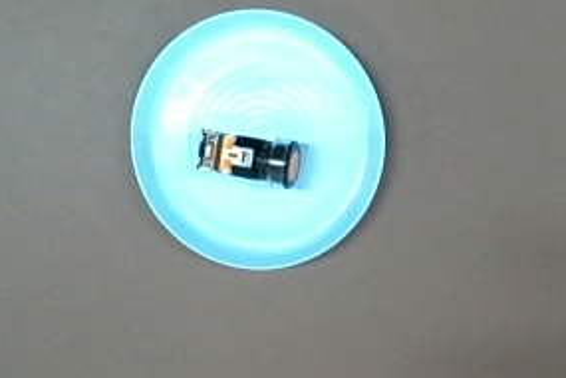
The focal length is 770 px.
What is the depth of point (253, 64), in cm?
56.0
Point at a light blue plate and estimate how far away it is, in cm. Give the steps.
Pixel: (261, 74)
Edges: (258, 10), (258, 269)
Size in the image = 269 - 10 = 259 px
True size ≈ 18.6 cm
Depth = focal length * true size / size in the image = 770 * 18.6 / 259 = 55.3 cm
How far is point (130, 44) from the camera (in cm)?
56.6
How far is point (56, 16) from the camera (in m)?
0.563
